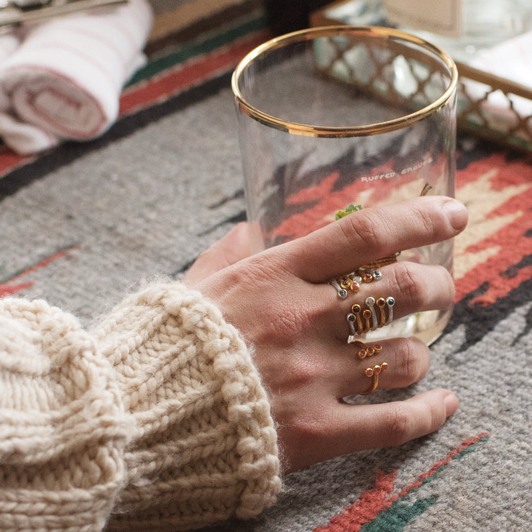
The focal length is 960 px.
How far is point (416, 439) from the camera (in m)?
0.339
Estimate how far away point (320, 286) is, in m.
0.326
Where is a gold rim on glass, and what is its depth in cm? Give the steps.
Position in the image: (343, 129)
Edge pixels: (233, 87), (457, 79)
Apparent size = √((457 − 233)² + (87 − 79)²) = 224 px
True size ≈ 7.7 cm
Distance from the camera = focal length × true size ÷ apparent size = 960 × 7.7 ÷ 224 = 33.0 cm
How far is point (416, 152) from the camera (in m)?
0.345
